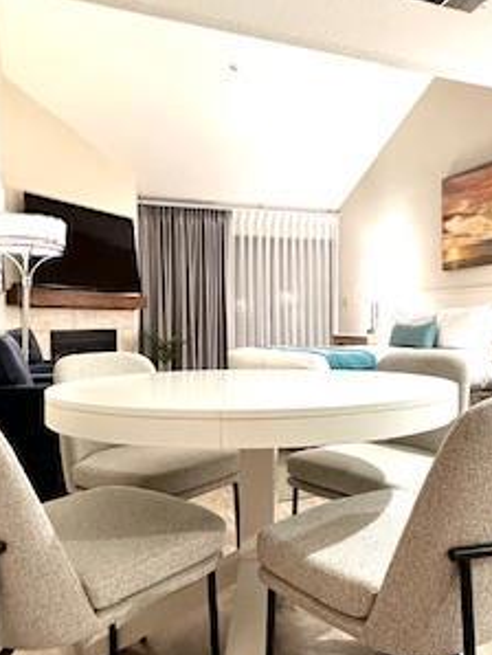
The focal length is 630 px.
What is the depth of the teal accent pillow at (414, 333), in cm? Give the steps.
Edges: (389, 339), (439, 332)
Actual span ~ 43.6 cm
Apparent span = sqrt((439 - 389)**2 + (339 - 332)**2) = 50 px
Depth = focal length * actual span / apparent span = 630 * 43.6 / 50 = 549.4 cm
